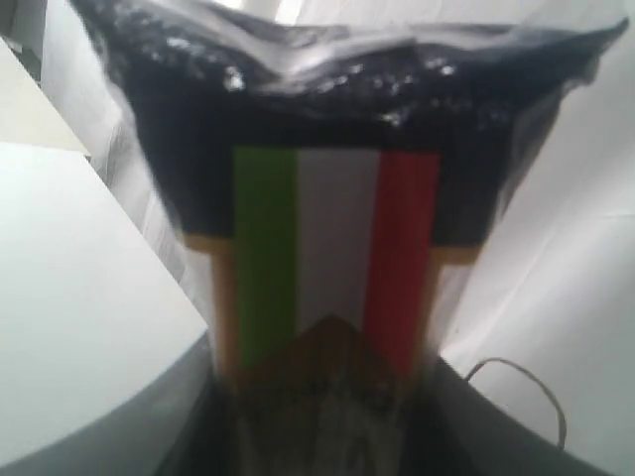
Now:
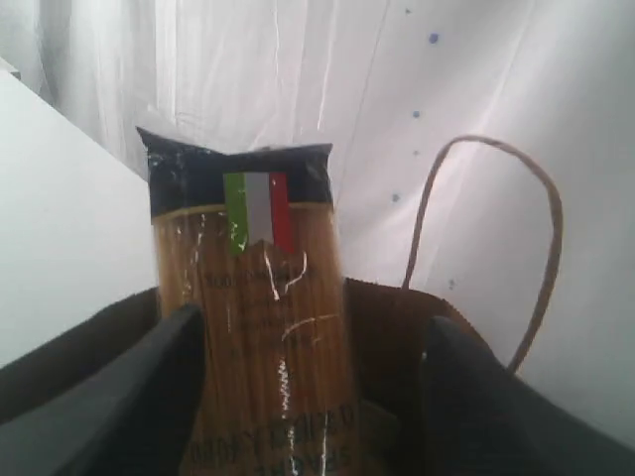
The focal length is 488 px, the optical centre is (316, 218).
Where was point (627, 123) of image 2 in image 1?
[614, 372]
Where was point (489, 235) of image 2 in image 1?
hidden
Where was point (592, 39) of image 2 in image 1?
[595, 296]
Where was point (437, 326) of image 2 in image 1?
on the gripper
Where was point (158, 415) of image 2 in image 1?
on the gripper
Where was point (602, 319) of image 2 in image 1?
out of view
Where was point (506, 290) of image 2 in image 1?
out of view
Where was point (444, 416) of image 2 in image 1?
on the gripper
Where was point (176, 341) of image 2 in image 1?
on the gripper
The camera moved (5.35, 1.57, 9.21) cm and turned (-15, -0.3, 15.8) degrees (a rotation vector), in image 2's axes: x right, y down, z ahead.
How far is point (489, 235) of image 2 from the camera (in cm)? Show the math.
Same point in image 1: hidden, so can't triangulate
Depth by eye: about 53.7 cm
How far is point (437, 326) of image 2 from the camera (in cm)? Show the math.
Same point in image 1: it moves with the camera, so can't triangulate
Depth by eye: about 10.8 cm
